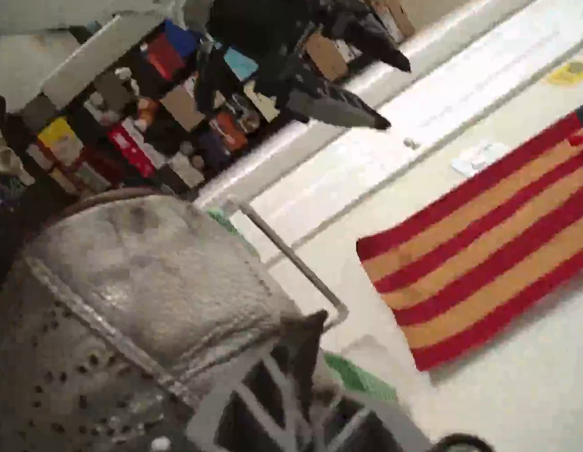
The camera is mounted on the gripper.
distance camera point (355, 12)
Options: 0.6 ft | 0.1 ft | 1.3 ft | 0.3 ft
1.3 ft
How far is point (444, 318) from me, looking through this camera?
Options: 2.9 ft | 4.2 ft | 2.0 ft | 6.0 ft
2.0 ft
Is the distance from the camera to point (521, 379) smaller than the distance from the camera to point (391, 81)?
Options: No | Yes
Yes
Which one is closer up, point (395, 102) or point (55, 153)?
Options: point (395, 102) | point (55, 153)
point (395, 102)
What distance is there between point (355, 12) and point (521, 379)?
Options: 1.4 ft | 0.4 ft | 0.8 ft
1.4 ft
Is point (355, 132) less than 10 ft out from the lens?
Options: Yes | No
Yes
